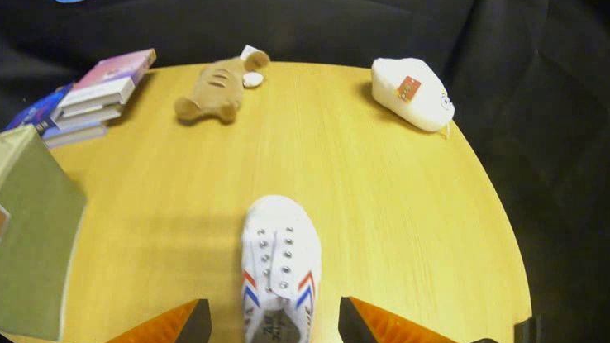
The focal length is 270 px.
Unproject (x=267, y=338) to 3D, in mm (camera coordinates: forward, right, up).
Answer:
(180, -27, -155)

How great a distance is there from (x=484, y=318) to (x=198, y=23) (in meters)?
0.899

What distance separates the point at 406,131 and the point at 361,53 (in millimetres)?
393

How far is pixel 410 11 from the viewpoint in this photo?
1.971ft

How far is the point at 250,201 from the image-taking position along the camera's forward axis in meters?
0.342

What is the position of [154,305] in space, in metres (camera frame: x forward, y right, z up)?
(0.233, -0.167, -0.169)

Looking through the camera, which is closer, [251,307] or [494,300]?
[251,307]

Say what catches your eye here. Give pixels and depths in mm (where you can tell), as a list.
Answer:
- white canvas shoe (280, 278): 217 mm
- green fabric storage box (7, 245)
- wooden table (399, 221): 331 mm
- brown plush toy (218, 90): 439 mm

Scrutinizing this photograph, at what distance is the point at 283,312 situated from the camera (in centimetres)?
19.6

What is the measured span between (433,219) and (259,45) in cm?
65.0

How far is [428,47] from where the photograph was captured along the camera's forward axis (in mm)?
691

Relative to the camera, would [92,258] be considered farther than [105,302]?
Yes

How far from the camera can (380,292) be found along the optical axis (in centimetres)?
26.0

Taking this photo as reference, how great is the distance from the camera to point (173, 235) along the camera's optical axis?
301mm

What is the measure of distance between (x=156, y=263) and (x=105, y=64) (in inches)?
22.57

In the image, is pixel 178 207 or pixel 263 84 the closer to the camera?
pixel 178 207

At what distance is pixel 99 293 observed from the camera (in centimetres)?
22.9

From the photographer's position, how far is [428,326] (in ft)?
0.752
